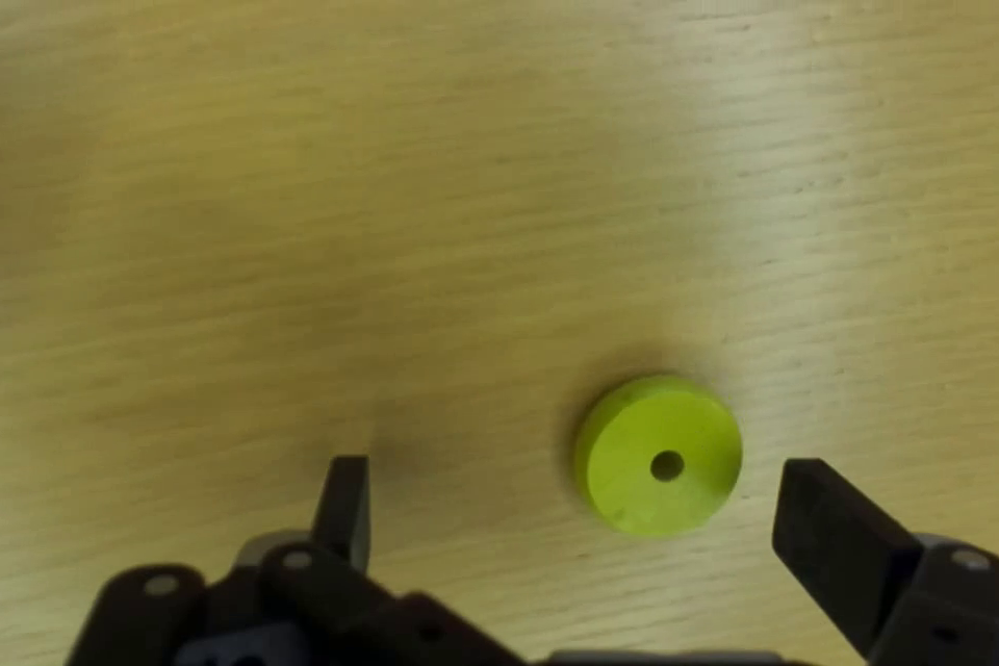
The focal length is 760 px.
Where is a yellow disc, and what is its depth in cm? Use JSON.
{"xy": [658, 438], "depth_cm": 16.6}
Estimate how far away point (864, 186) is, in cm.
16.4
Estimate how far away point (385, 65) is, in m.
0.146
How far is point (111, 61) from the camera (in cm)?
14.0
